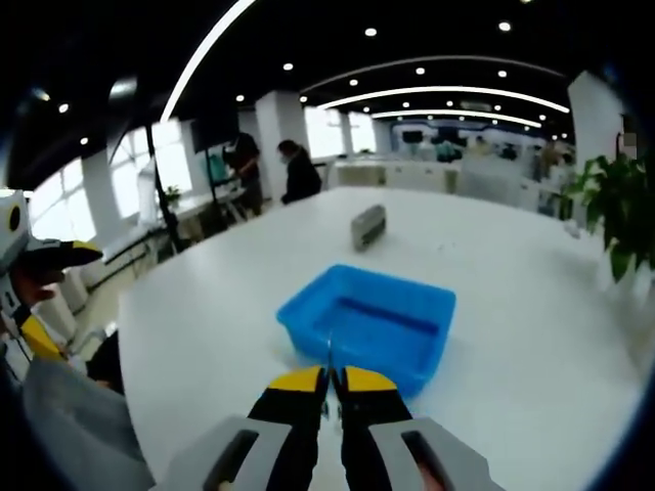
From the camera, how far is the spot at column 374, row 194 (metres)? roughly 0.902 m
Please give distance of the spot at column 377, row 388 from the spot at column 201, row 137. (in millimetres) roughly 1918 mm
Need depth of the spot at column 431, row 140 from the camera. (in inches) roughly 157.0 in
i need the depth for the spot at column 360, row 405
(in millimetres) roughly 65 mm
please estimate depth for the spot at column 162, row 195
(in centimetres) roughly 63.3 cm
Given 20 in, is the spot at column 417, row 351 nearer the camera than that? yes
